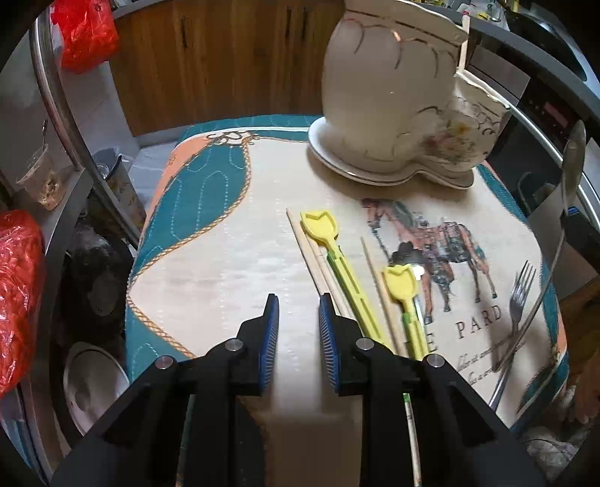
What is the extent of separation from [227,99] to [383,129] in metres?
0.984

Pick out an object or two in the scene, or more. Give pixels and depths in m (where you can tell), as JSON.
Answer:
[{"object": "steel fork", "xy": [519, 296]}, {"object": "chopsticks", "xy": [315, 254], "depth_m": 0.148}]

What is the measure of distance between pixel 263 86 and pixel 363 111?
936mm

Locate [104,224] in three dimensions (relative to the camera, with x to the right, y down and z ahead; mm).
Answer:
(-535, -61, 473)

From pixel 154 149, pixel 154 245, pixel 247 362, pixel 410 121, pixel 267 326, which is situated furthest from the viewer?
pixel 154 149

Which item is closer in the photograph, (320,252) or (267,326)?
(267,326)

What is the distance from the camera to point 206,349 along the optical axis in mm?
111

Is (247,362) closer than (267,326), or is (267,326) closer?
(247,362)

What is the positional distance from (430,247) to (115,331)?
2.058ft

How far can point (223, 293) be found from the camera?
0.423ft

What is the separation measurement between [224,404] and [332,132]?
7.11 inches

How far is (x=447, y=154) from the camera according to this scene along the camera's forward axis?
15.4 centimetres

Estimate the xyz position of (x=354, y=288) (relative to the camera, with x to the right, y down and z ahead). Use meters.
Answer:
(0.034, 0.025, 0.136)

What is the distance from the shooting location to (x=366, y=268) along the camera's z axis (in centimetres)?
14.8

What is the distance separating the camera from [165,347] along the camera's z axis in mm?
105

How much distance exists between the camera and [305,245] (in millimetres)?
151

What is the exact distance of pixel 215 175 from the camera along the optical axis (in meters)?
0.172

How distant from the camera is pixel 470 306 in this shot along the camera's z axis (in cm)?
13.8
